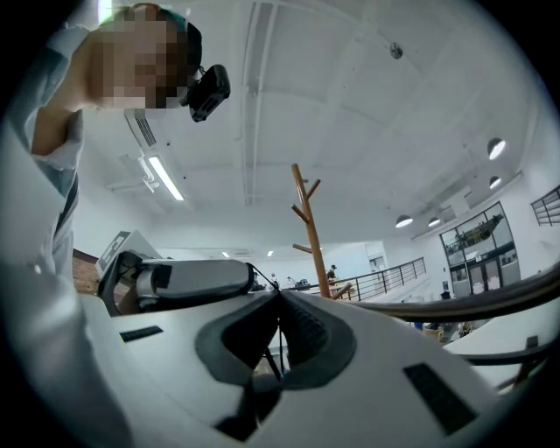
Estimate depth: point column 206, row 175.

8 feet.

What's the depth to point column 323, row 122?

6 feet.

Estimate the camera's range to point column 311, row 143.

8 feet.

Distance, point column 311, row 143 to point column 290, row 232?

8 feet.

